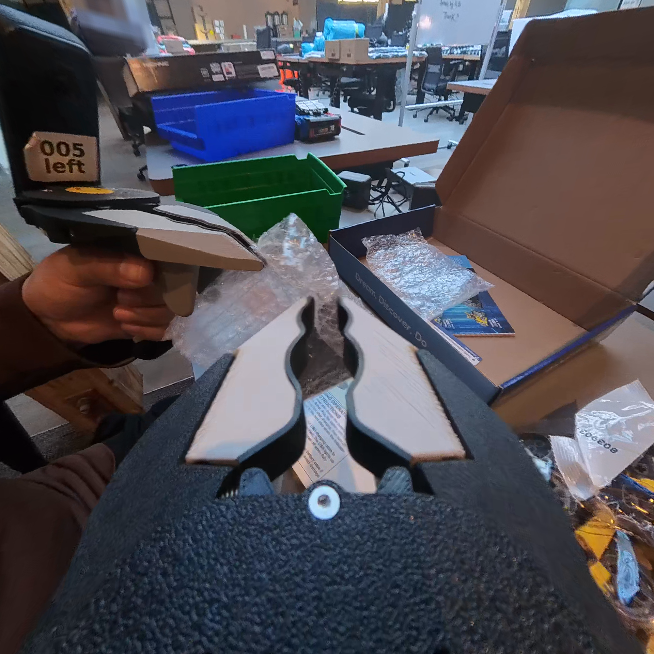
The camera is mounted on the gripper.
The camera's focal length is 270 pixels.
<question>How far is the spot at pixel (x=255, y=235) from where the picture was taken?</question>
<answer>46.4 centimeters.</answer>
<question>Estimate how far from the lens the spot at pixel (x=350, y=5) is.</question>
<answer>479.2 centimeters.</answer>
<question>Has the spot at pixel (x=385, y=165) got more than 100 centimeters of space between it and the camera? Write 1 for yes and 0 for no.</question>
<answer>0</answer>
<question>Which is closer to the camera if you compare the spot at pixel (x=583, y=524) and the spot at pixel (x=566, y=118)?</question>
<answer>The spot at pixel (x=583, y=524).</answer>
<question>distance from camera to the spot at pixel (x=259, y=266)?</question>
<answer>14.9 centimeters.</answer>
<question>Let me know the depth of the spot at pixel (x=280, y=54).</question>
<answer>415.8 centimeters.</answer>
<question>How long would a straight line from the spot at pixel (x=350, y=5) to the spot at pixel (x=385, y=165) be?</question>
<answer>655.3 centimeters.</answer>
